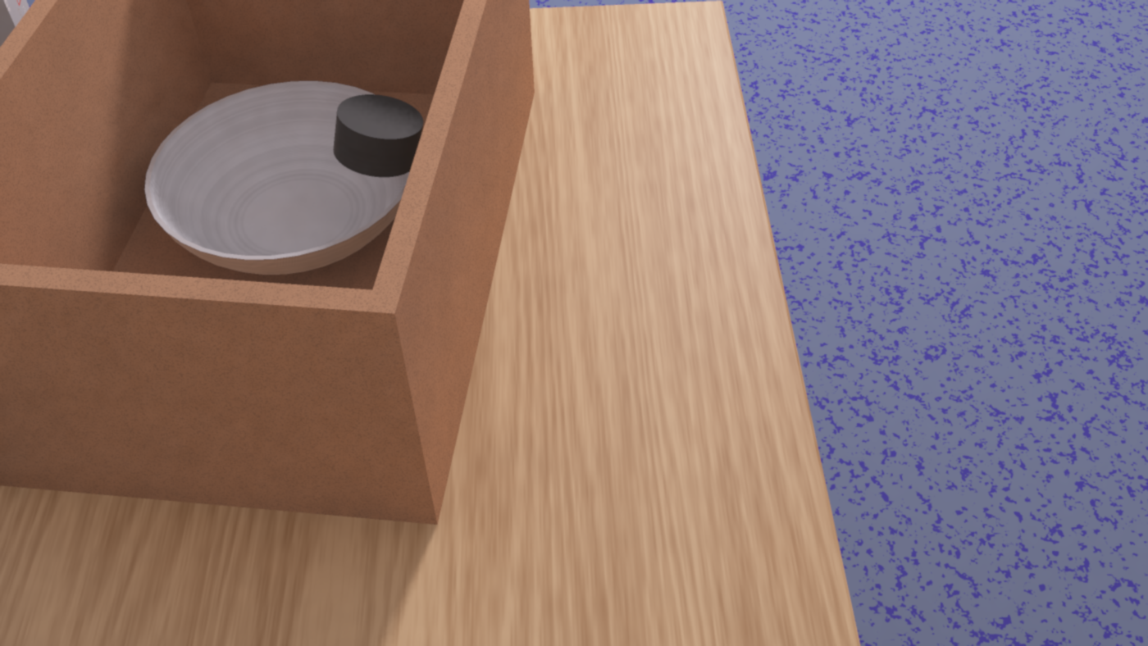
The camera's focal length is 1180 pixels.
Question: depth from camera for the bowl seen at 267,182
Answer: 813 mm

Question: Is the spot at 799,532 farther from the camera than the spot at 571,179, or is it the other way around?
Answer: the spot at 571,179

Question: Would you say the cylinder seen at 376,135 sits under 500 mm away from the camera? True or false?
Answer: false

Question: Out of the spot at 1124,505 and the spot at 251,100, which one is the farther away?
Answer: the spot at 1124,505

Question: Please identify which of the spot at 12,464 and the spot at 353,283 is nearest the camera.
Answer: the spot at 12,464

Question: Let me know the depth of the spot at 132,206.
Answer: 786 mm

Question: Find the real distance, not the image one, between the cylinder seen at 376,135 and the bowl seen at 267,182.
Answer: 136 mm

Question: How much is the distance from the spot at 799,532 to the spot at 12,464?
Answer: 427 mm

